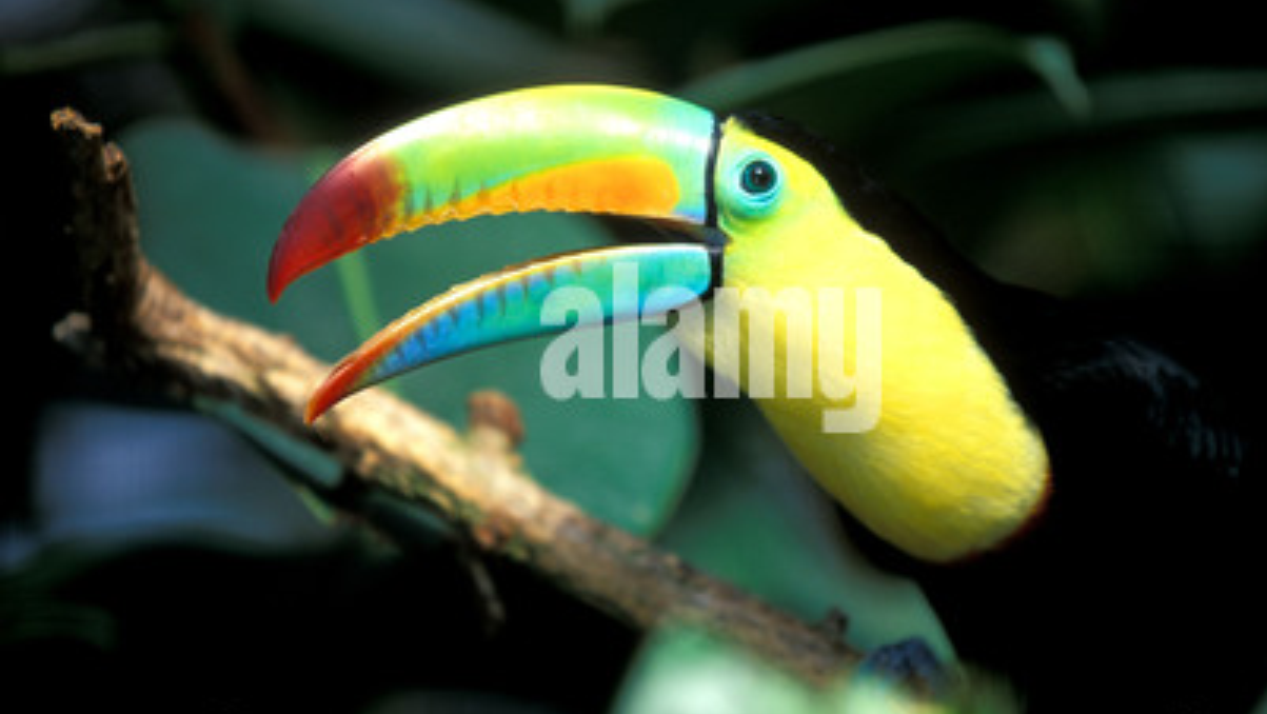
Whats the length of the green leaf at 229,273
22 centimeters
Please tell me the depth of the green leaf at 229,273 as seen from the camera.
76 centimeters
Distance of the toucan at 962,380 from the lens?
64 centimeters
